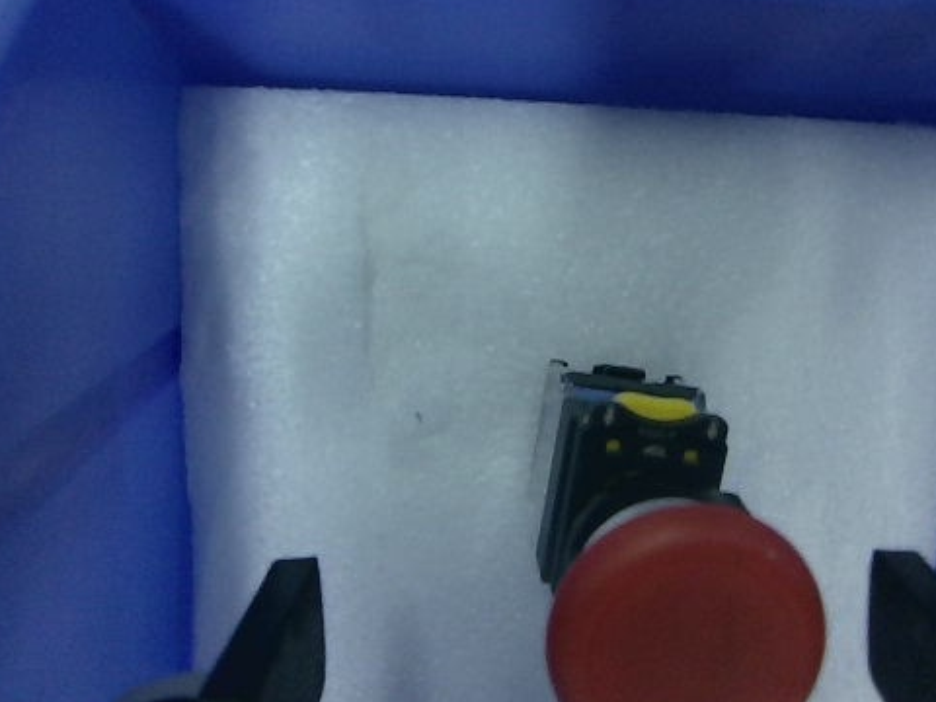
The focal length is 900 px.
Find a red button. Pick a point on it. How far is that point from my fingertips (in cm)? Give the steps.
Where the fingertips would meet: at (588, 577), depth ≈ 16.0 cm
Red button: at (689, 615), depth ≈ 12.1 cm
Ahead = object depth - fingertip depth = 12.1 - 16.0 = -3.9 cm
Right of the fingertips ≈ 1.0 cm
Down from the fingertips ≈ -0.9 cm
Straight-line distance = sqrt(ahead^2 + right^2 + down^2) = sqrt((-3.9)^2 + 1.0^2 + (-0.9)^2) = 4.1 cm
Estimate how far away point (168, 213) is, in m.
0.183
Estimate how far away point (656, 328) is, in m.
0.195
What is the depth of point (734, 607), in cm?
12.1
